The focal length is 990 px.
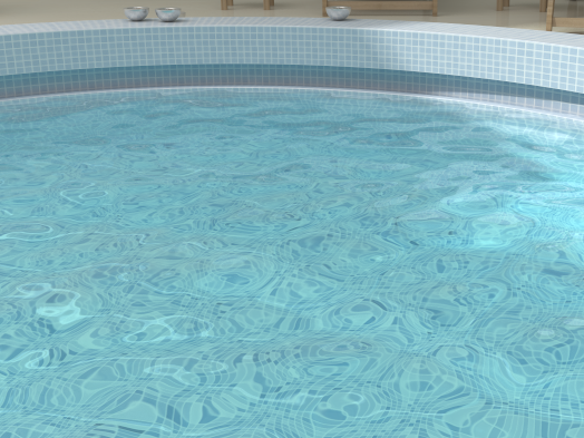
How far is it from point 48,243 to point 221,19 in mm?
2703

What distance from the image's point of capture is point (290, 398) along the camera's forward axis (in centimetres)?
209

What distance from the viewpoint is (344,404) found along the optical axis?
6.77 ft

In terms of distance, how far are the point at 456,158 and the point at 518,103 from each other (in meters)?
1.08

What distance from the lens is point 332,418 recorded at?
2009 millimetres

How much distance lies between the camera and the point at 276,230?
313 centimetres

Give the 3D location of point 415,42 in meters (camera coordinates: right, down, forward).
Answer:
(0.62, -0.89, 4.97)

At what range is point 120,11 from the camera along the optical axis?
659cm

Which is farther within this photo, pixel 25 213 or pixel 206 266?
pixel 25 213

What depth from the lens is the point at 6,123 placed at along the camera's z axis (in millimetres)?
4680

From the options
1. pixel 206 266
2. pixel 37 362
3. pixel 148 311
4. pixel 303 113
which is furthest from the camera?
pixel 303 113

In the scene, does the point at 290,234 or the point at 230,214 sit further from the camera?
the point at 230,214

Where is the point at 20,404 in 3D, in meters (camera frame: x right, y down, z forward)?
(-0.57, 0.39, 2.12)

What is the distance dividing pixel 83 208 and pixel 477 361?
5.47 ft

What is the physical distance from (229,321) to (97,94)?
3078 mm

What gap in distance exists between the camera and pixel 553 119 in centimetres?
450

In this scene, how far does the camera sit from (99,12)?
6.54 meters

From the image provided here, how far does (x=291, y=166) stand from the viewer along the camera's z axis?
3.84 m

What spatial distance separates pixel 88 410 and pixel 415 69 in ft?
10.9

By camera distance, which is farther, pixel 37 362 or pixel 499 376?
pixel 37 362

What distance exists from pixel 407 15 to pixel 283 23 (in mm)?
1247

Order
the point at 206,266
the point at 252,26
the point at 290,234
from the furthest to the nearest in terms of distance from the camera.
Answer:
the point at 252,26 → the point at 290,234 → the point at 206,266

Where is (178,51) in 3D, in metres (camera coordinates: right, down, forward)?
(-0.59, -0.88, 5.31)
